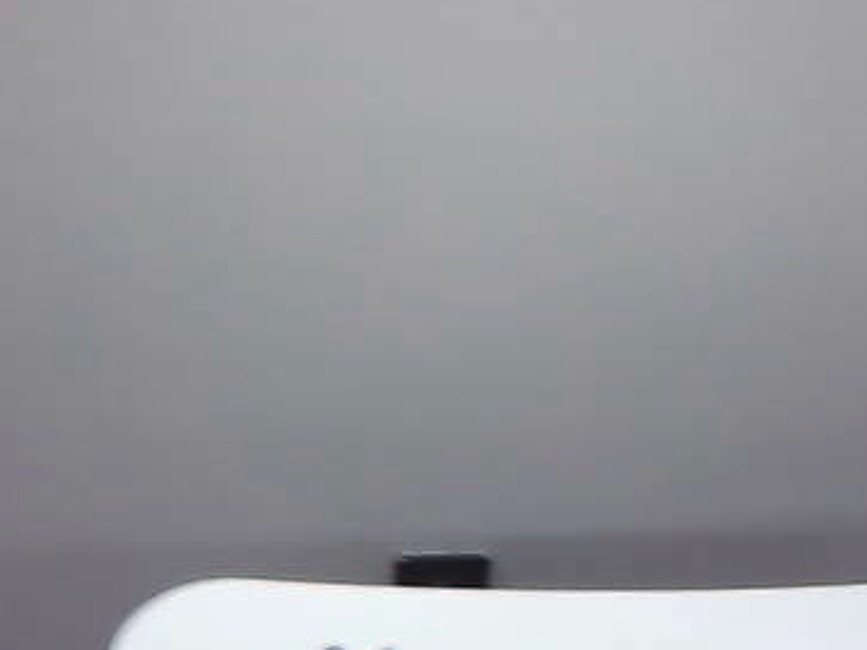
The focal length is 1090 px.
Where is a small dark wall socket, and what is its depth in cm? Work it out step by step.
Position in the image: (432, 566)
Opposite edges: (393, 569), (490, 569)
Size in pixels = 490 - 393 = 97 px
Real size ≈ 8.7 cm
Depth = focal length × real size / size in pixels = 1090 × 8.7 / 97 = 97.8 cm
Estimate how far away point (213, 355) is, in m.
0.852
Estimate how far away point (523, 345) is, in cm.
88.5
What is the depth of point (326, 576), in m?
0.967
